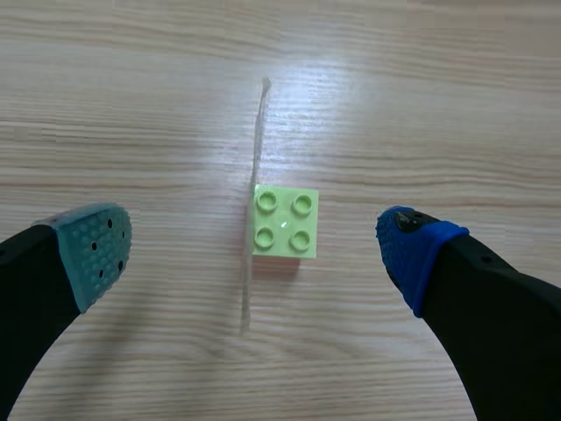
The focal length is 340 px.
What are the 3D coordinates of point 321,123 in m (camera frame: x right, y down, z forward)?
(0.022, -0.053, 0.214)

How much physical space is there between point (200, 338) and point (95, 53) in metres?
0.174

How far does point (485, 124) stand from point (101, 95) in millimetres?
246

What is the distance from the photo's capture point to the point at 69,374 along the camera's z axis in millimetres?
167

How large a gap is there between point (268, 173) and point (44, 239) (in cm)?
13.4

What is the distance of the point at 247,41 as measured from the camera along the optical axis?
21.6 cm

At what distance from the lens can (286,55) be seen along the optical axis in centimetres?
21.8

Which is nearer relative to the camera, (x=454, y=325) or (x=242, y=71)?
(x=454, y=325)

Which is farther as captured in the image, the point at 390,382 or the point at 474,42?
the point at 474,42

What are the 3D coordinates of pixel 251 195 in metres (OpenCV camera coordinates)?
(-0.020, -0.008, 0.198)

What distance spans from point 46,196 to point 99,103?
0.194ft

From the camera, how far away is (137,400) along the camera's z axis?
0.554ft

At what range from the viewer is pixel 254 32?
0.714 ft

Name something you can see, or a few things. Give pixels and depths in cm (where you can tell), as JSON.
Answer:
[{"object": "thin clear card", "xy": [256, 175]}, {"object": "green brick", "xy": [286, 220], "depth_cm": 15.8}]

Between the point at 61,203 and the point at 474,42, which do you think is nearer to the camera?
the point at 61,203

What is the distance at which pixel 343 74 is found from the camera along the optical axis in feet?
0.730

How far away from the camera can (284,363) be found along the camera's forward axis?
0.183 m

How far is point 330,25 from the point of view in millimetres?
228
